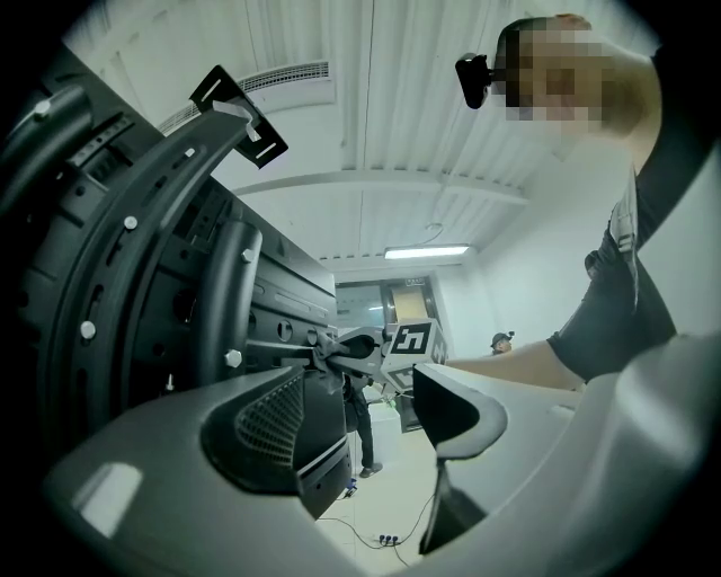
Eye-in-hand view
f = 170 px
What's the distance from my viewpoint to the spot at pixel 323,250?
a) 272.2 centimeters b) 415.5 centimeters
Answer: a)
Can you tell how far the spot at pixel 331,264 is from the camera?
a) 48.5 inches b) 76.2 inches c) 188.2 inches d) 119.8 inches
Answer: d)
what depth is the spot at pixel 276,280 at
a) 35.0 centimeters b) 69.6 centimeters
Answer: a)
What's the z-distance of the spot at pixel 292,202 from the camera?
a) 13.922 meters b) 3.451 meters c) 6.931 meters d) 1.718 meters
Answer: d)
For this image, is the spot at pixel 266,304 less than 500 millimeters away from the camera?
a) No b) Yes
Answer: b)
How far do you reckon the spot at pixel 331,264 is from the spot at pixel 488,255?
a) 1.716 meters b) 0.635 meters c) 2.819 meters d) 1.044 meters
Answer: c)
